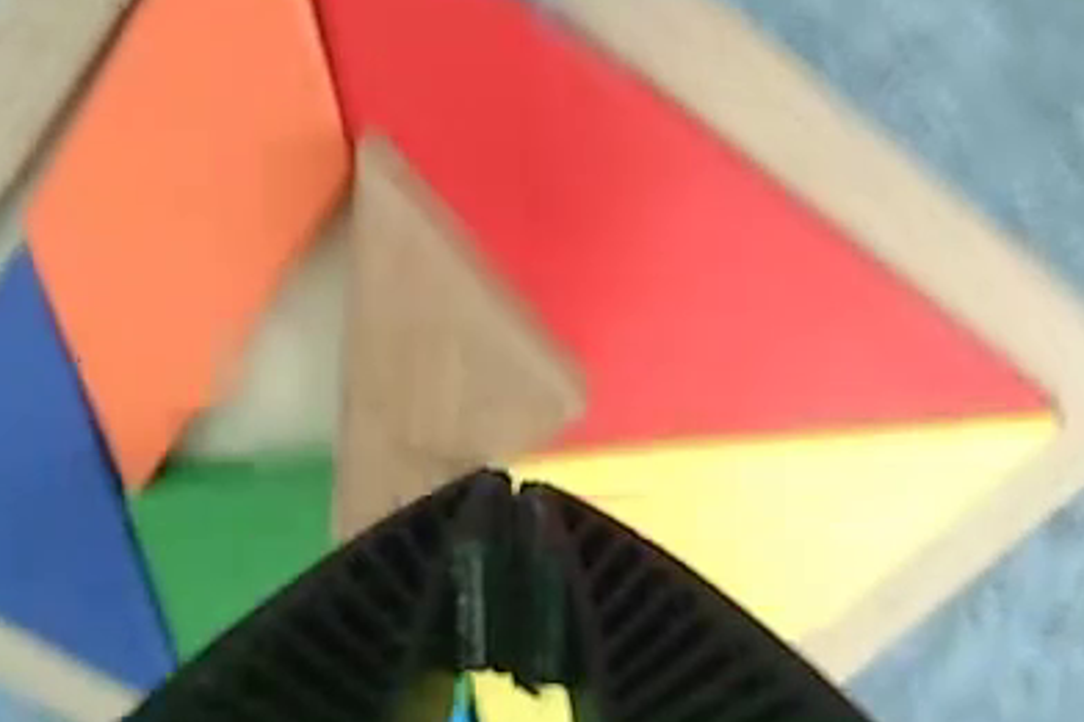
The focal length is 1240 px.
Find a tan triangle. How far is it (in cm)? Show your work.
Position in the image: (457, 383)
Edges: (346, 336), (559, 350)
Size in pixels = sqrt((559 - 346)**2 + (350 - 336)**2) = 213 px
True size ~ 2.2 cm
Distance = focal length * true size / size in pixels = 1240 * 2.2 / 213 = 12.8 cm
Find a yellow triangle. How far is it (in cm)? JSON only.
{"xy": [795, 521], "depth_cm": 14.1}
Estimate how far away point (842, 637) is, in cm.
14.9
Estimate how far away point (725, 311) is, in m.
0.129
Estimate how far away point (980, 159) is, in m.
0.131
